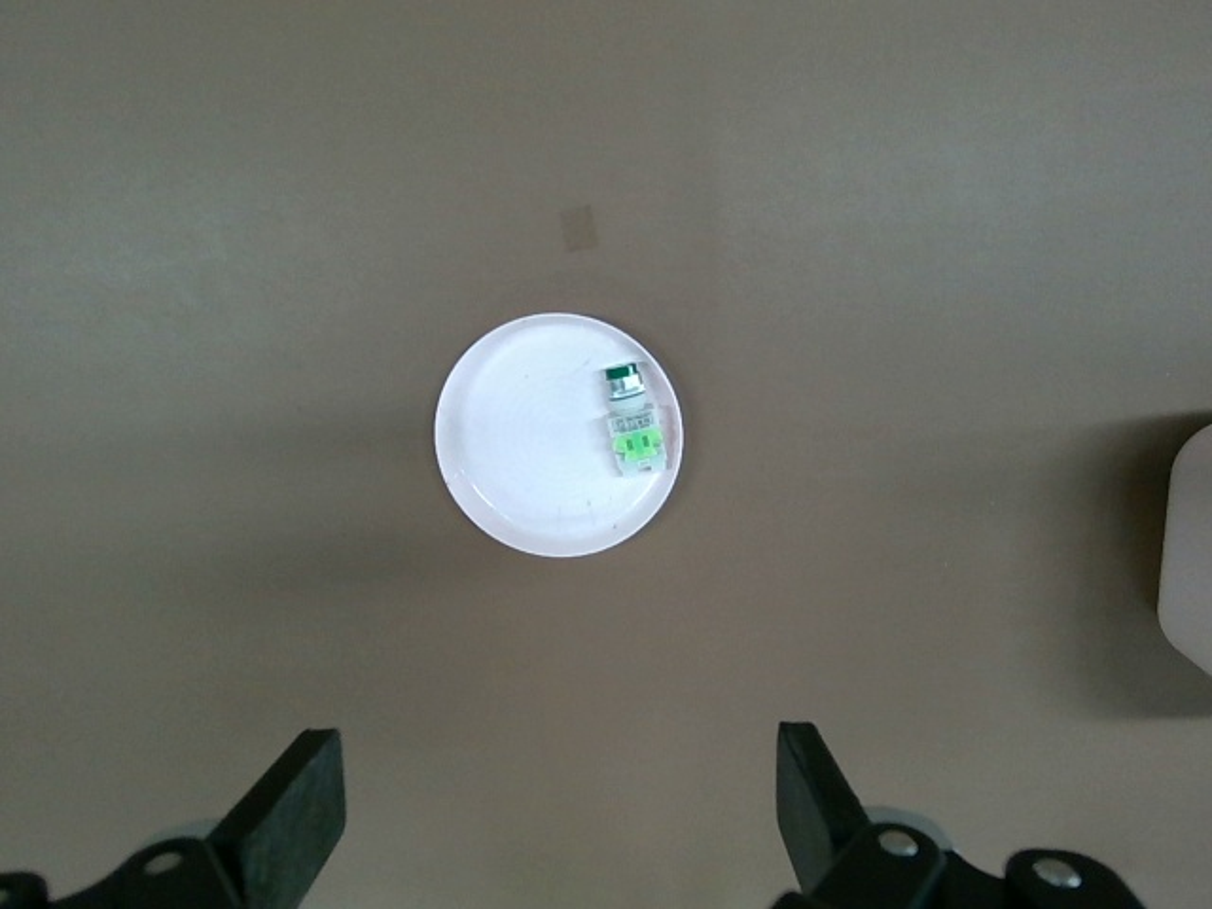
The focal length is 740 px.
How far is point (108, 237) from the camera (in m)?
0.538
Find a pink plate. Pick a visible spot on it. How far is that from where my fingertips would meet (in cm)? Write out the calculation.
Where the fingertips would meet: at (565, 740), depth ≈ 16.4 cm
Pink plate: at (510, 444), depth ≈ 56.5 cm
Forward = object depth − fingertip depth = 56.5 − 16.4 = 40.1 cm
Right of the fingertips ≈ -6.8 cm
Down from the fingertips ≈ -7.7 cm
Straight-line distance = √(forward² + right² + down²) = √(40.1² + (-6.8)² + (-7.7)²) = 41.4 cm
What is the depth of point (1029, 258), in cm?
52.8
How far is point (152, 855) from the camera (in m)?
0.103
